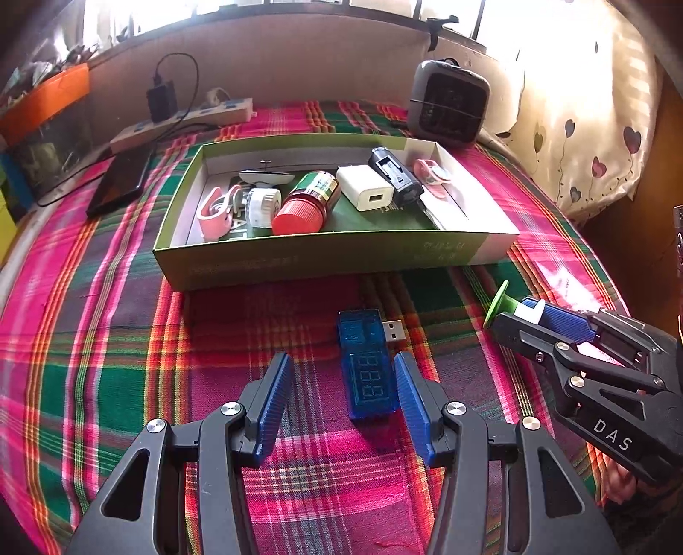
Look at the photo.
* **the blue USB meter at [366, 367] depth value (mm):** 117
* **the surface at [410, 491] depth value (mm):** 95
* **the green box at [333, 258] depth value (mm):** 146
* **the surface at [487, 302] depth value (mm):** 165
